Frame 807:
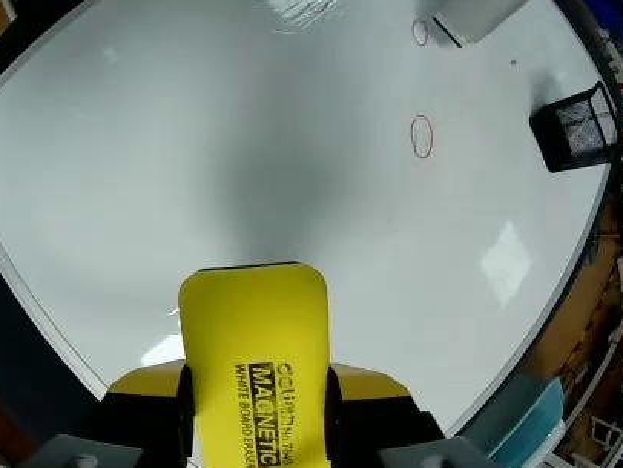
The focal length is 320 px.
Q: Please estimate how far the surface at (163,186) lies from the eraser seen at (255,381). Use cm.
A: about 17.5 centimeters
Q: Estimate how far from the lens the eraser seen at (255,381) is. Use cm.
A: about 9.2 centimeters
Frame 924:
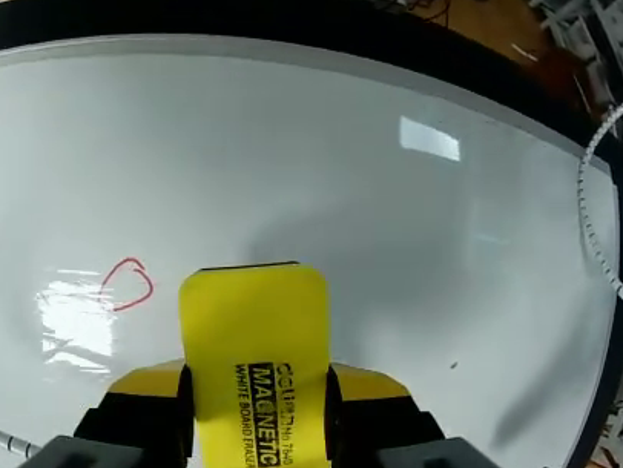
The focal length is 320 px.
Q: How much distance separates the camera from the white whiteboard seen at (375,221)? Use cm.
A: about 18.2 centimeters
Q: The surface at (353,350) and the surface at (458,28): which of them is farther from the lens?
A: the surface at (458,28)
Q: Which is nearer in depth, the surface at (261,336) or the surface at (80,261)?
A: the surface at (261,336)
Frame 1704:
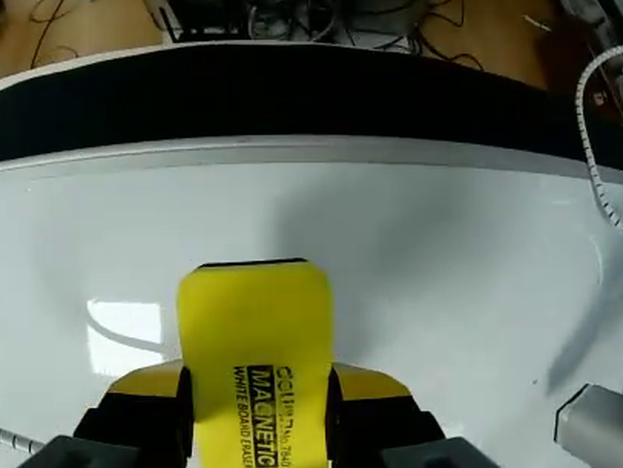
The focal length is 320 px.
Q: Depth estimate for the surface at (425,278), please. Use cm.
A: about 19.9 centimeters
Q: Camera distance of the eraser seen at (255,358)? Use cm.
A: about 9.1 centimeters
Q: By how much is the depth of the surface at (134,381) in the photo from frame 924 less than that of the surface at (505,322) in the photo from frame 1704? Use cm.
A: 13.4 centimeters
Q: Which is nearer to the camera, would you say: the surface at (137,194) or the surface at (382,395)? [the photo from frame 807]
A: the surface at (382,395)
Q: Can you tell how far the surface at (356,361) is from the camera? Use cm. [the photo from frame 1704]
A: about 19.2 centimeters
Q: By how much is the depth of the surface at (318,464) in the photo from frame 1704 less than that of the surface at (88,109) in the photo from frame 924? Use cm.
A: 5.3 centimeters
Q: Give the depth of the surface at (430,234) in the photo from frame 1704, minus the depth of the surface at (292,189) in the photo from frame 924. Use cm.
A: 2.8 centimeters
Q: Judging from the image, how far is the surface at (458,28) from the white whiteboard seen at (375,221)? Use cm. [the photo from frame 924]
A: about 148.5 centimeters
